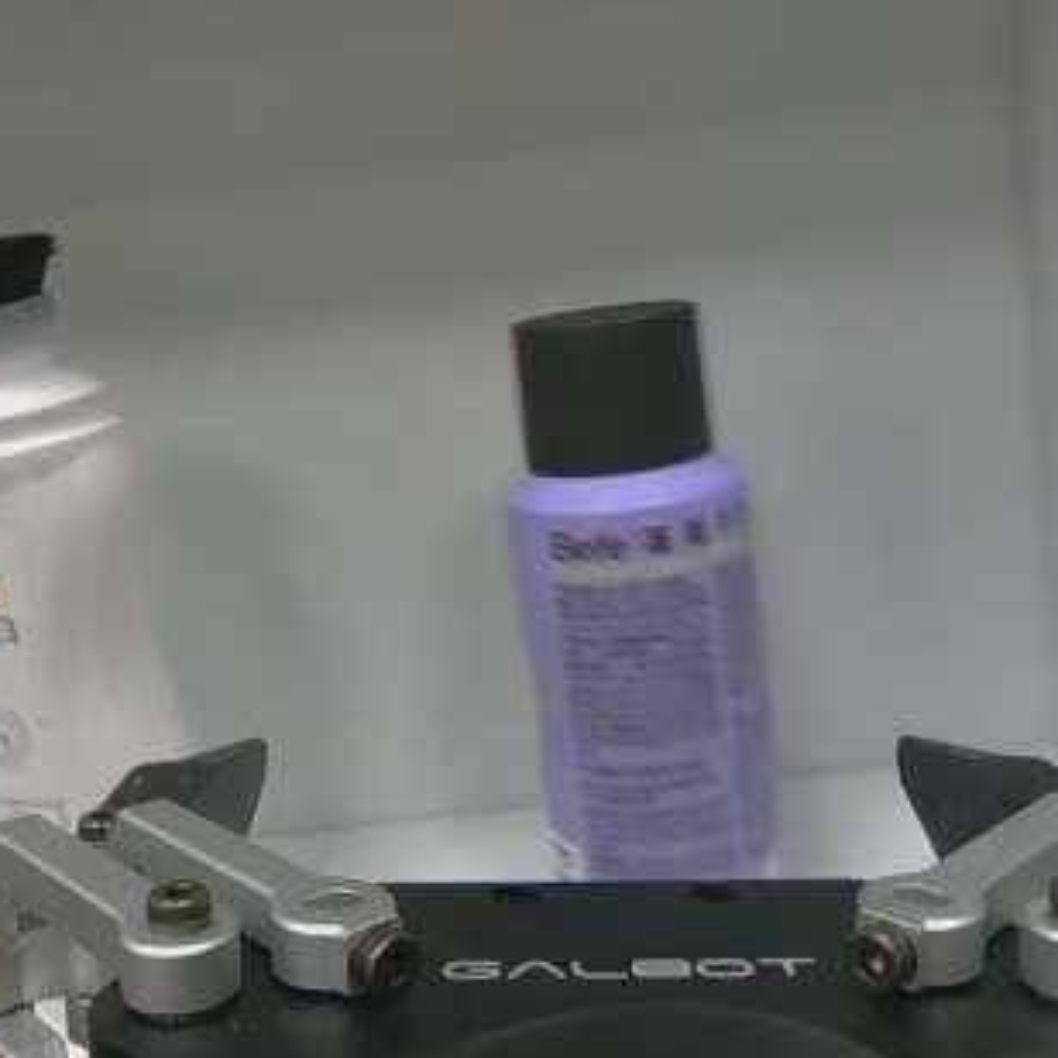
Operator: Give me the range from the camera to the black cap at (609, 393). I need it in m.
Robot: 0.233 m
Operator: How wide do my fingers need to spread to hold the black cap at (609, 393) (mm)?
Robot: 31 mm
